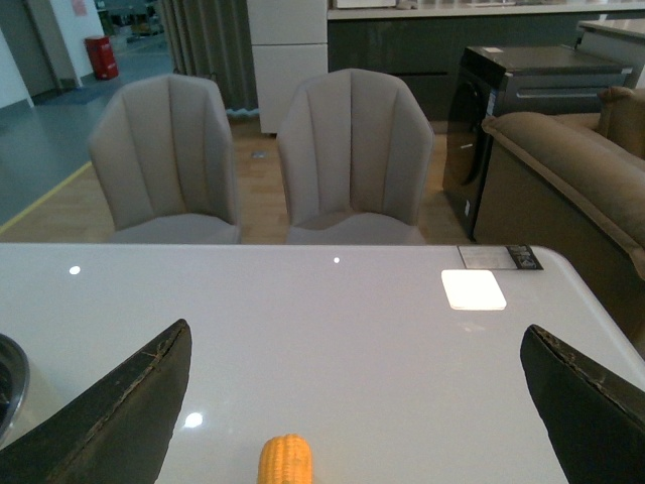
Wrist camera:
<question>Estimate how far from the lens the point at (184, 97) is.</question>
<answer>Approximately 119.7 cm.</answer>
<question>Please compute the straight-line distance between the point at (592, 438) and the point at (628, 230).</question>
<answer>Approximately 112.4 cm.</answer>
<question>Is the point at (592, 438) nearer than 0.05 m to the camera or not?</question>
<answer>No.</answer>
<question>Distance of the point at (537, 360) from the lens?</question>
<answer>Approximately 9.3 cm.</answer>
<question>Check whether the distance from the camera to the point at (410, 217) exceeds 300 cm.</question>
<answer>No.</answer>
